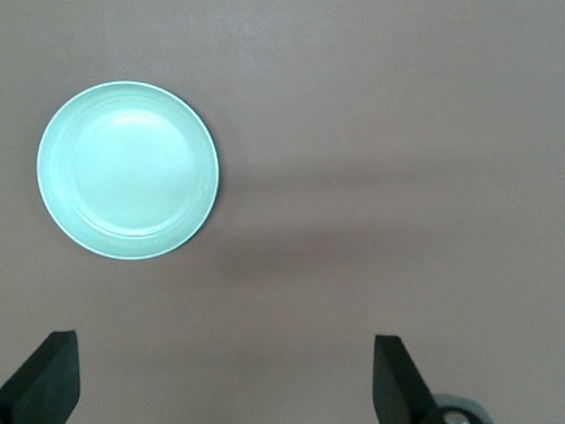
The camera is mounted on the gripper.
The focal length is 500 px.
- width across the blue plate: 7.8 inches
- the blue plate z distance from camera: 22.4 inches
